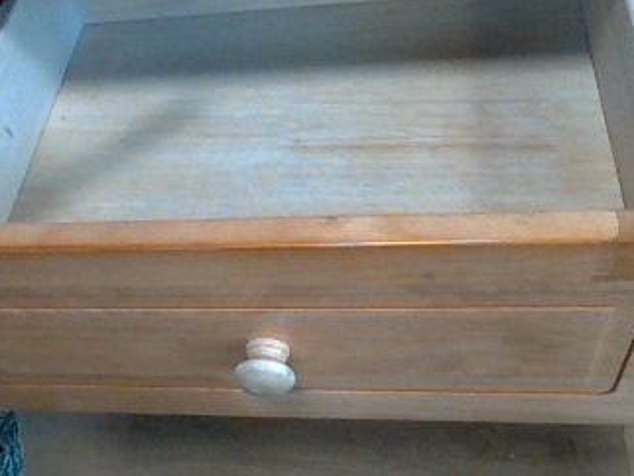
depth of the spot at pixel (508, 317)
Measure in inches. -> 12 in
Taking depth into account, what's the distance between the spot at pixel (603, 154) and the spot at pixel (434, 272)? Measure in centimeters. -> 18 cm
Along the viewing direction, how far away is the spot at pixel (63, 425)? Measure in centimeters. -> 68 cm
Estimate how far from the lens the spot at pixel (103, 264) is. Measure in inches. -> 11 in
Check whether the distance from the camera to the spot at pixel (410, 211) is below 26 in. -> yes
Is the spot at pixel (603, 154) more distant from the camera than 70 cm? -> no
